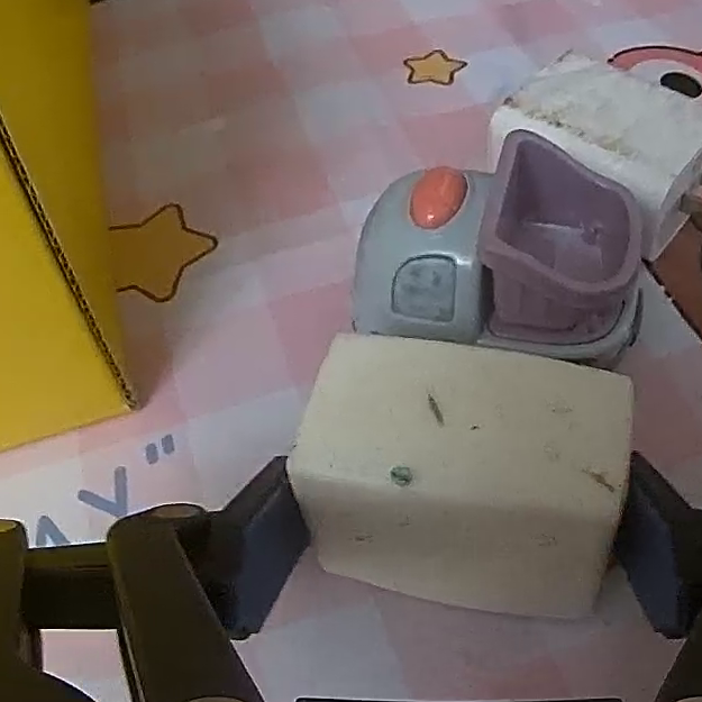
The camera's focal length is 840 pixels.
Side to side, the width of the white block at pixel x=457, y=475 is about 51mm.
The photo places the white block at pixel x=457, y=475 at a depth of 122mm.
